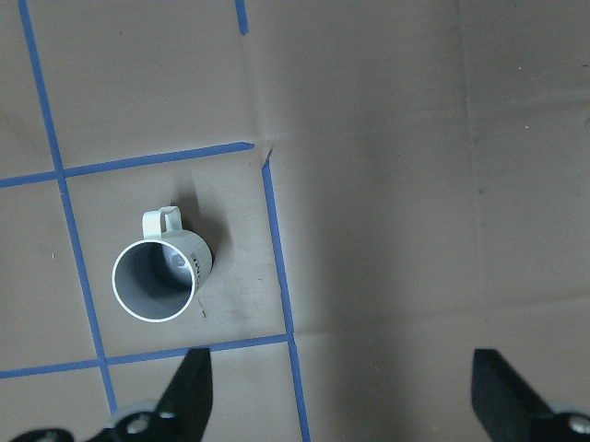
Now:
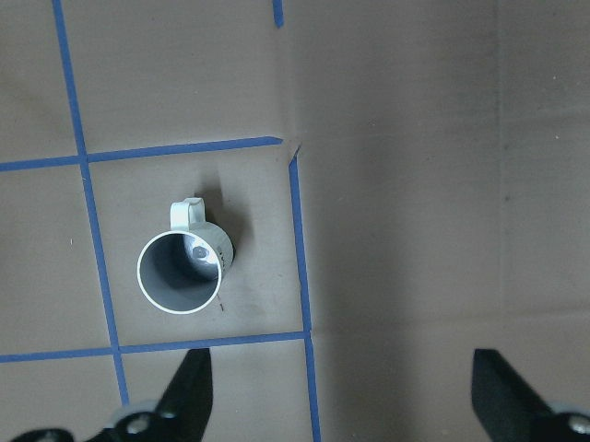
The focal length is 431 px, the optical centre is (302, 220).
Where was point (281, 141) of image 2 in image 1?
[253, 146]
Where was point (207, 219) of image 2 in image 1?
[185, 227]
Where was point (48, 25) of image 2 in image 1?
[19, 45]
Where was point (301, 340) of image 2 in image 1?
[285, 343]
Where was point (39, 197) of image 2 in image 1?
[19, 214]
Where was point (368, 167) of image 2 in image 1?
[340, 167]
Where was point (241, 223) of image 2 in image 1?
[219, 229]
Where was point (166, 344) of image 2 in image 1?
[151, 354]
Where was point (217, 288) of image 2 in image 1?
[191, 294]
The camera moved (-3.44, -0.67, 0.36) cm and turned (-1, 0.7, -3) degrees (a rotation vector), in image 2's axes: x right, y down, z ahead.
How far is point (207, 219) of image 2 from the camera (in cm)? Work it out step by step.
Match in image 1: (185, 227)
Lens distortion: small
Corrected for the turn = (185, 227) rotated by (1, -0.7, 3) degrees = (179, 213)
Disparity in x = 179 - 207 = -28 px
Pixels from centre = 179 - 302 = -123 px
Depth = (focal length × move right - pixels from centre × move ahead) / disparity = (431 × (-3.44) - (-123) × 0.36) / (-28) = (-1482.64 - (-44.28)) / (-28) = -1438.36 / (-28) = 51.4 cm
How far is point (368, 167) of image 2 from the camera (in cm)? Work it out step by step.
Match in image 1: (340, 167)
Lens distortion: small
Corrected for the turn = (340, 167) rotated by (1, -0.7, 3) degrees = (338, 161)
Disparity in x = 338 - 368 = -30 px
Pixels from centre = 338 - 302 = 36 px
Depth = (focal length × move right - pixels from centre × move ahead) / disparity = (431 × (-3.44) - 36 × 0.36) / (-30) = (-1482.64 - 12.96) / (-30) = -1495.6 / (-30) = 49.9 cm
